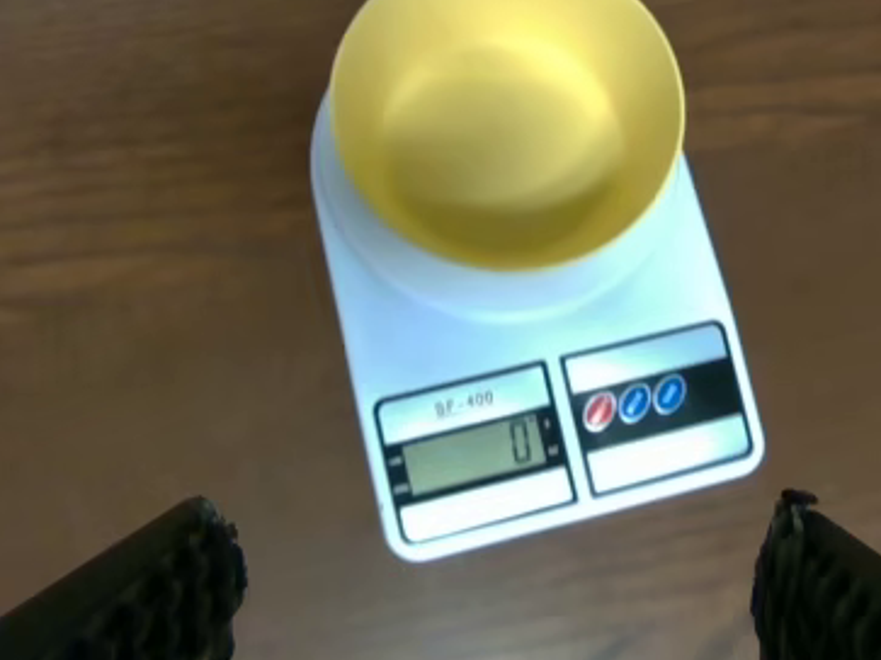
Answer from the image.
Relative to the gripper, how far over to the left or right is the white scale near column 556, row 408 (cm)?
It's 2.0 cm to the right.
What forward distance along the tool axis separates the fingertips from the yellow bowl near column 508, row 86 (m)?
0.239 m or so.
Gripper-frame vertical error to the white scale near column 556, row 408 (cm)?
The gripper should go 10.8 cm down.
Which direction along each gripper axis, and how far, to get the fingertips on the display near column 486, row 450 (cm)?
It's 0.7 cm to the left, 11.9 cm down and 17.0 cm forward in the gripper's frame.
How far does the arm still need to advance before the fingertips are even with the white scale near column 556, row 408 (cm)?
18.1 cm along the approach axis.
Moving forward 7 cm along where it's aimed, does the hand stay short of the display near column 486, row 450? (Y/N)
Y
